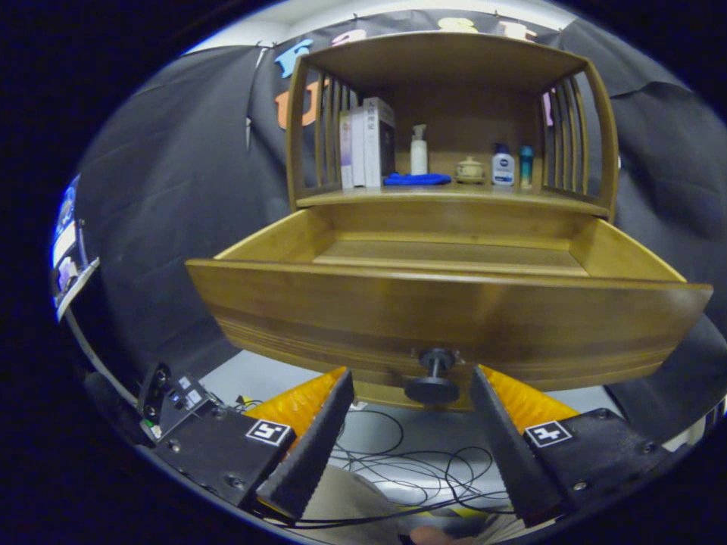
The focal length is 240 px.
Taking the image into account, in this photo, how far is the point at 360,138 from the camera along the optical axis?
48.5 centimetres

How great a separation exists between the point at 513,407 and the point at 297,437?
0.327ft

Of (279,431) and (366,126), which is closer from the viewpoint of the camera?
(279,431)

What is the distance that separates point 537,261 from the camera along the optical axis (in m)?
0.302

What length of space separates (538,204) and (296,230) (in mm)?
357

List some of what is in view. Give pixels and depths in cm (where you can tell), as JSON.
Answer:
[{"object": "small jar", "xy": [469, 170], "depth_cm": 51.9}, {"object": "pump bottle", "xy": [419, 149], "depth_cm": 56.0}, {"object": "wooden drawer", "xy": [450, 311]}, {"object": "blue cloth", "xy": [416, 179], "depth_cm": 52.8}, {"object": "countertop", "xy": [450, 195]}]

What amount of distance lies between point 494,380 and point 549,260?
306 mm

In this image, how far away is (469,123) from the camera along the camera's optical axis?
523mm

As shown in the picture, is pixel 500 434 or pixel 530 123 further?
pixel 530 123

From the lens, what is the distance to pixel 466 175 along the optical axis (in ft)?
1.741

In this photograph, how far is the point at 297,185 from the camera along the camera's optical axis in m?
0.384

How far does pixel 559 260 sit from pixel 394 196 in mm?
290

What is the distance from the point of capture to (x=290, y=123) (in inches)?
12.86

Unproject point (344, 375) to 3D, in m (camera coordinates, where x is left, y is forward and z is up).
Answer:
(0.015, 0.135, -0.071)

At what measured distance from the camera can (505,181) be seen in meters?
0.522

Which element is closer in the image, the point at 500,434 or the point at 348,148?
the point at 500,434

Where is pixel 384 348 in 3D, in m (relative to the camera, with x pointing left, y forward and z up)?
(-0.012, 0.157, -0.059)

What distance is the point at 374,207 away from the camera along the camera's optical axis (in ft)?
1.355
